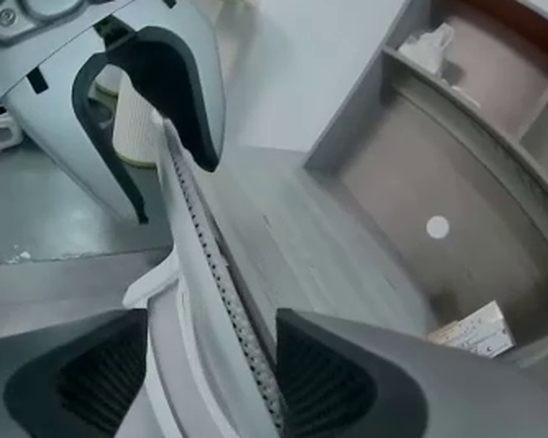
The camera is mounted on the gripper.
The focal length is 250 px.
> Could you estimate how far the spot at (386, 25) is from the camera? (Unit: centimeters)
54.9 centimeters
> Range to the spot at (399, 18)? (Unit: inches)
16.2 inches
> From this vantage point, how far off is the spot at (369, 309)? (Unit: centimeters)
44.4 centimeters
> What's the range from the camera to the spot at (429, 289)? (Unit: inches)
23.4 inches
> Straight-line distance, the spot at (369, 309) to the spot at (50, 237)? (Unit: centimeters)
85.8 centimeters
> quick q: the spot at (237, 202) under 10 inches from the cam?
nope
